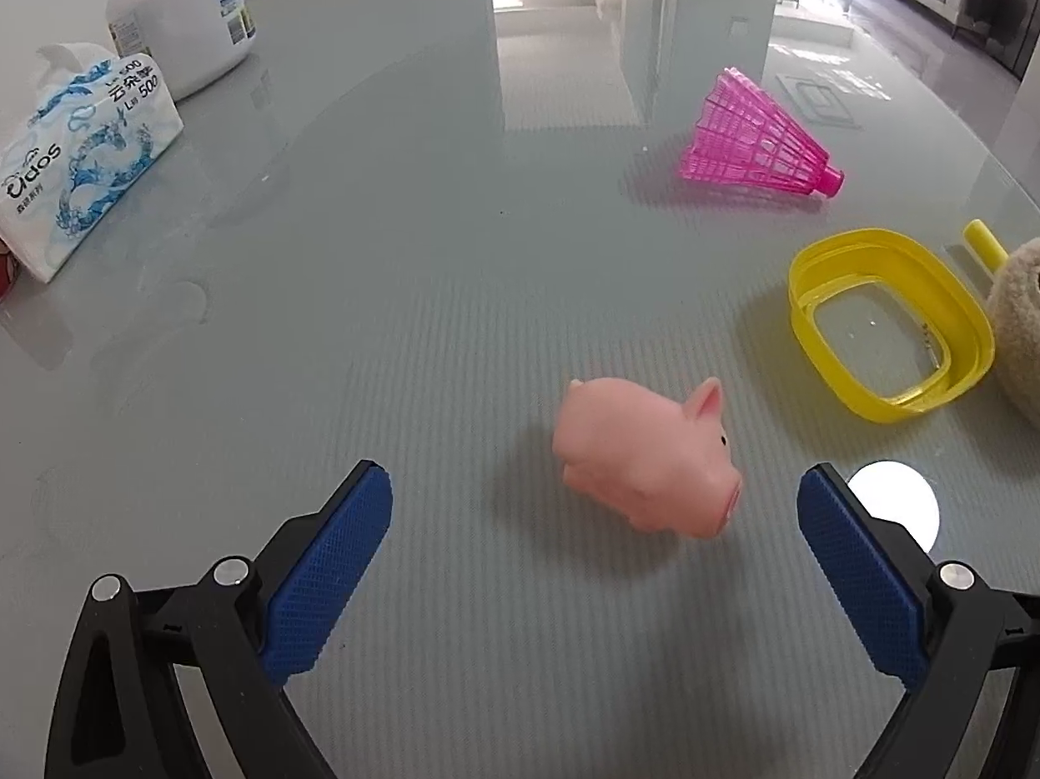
After spinning the image half a turn, is the pink shuttlecock on the left-hand side?
Yes.
If a sensor reports each object's distance from the lens in meters, which reading would be higher, the pink shuttlecock or the pink toy pig?
The pink shuttlecock.
If the pink shuttlecock and the pink toy pig were lined up directly in front of the lens without changing how far each is from it, which would stay fully visible, the pink shuttlecock or the pink toy pig?
The pink toy pig.
Suppose the image is mirrored so that its top and bottom trade places. Is the pink shuttlecock then on the right or left side?
Right.
